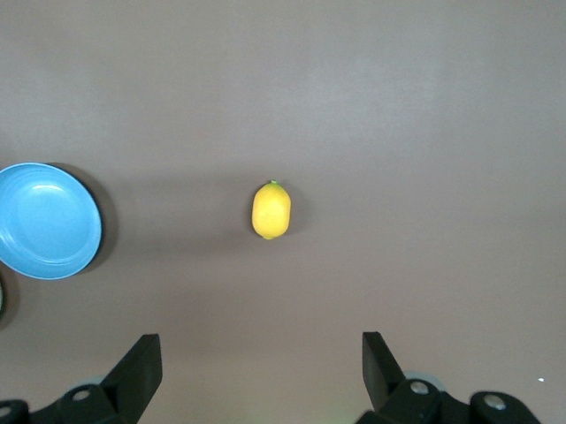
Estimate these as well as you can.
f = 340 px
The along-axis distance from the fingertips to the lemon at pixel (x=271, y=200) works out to 356 mm.
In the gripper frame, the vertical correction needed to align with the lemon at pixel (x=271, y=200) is 37 mm up.
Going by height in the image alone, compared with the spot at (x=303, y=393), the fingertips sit higher.
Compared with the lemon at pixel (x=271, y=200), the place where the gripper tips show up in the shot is lower.
